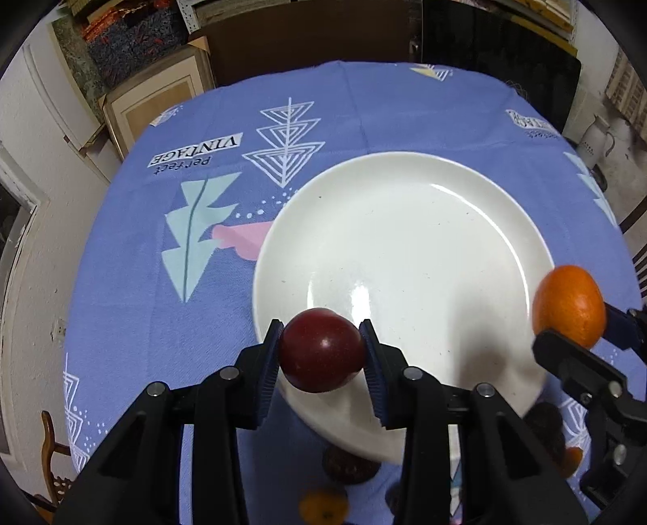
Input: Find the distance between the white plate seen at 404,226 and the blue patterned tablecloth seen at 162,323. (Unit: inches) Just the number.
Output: 9.7
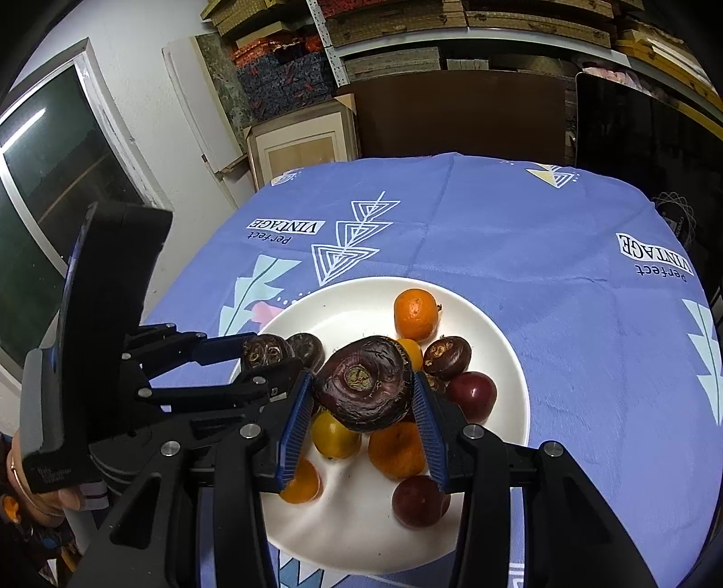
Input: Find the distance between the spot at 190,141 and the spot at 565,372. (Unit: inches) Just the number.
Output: 60.7
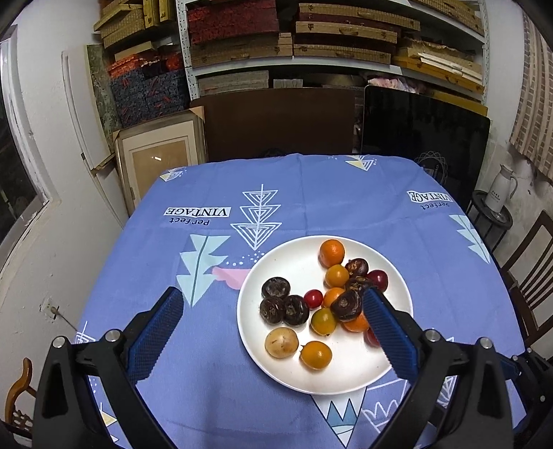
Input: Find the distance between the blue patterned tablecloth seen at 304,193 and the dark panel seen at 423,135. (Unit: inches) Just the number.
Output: 38.8
